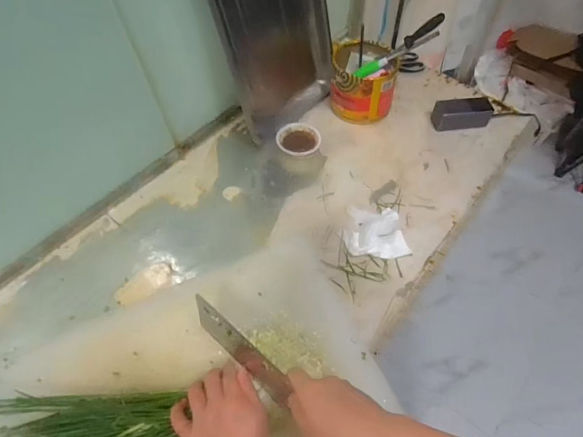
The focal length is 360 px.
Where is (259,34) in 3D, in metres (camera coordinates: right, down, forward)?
(-0.058, -0.356, 0.734)

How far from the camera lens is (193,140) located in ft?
2.517

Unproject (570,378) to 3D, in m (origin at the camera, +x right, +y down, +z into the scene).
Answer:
(0.985, 0.565, 1.147)

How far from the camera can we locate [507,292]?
4.599ft

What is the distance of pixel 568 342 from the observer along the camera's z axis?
3.974 ft

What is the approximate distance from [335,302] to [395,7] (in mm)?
874

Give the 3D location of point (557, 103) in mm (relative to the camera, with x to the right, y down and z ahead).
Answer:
(1207, -521, 1542)

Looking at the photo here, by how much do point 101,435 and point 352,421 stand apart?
31.3 centimetres

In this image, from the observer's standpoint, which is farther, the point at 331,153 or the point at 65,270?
the point at 331,153

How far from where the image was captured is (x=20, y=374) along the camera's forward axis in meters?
0.523

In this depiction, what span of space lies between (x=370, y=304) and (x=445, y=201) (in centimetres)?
27.2

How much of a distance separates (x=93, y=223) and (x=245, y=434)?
479 mm

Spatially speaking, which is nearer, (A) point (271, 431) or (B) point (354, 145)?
(A) point (271, 431)

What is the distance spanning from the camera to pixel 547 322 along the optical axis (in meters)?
1.273

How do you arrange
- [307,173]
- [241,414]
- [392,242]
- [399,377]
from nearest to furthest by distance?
[241,414] → [392,242] → [307,173] → [399,377]

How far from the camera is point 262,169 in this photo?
74.7cm

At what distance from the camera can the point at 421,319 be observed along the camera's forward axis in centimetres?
122.0

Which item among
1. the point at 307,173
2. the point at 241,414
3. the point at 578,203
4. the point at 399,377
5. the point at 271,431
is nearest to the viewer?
the point at 241,414

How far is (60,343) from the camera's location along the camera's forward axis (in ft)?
1.842

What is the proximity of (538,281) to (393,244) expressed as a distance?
1.107 meters

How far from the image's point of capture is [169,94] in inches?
27.13

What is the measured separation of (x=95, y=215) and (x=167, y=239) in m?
0.150
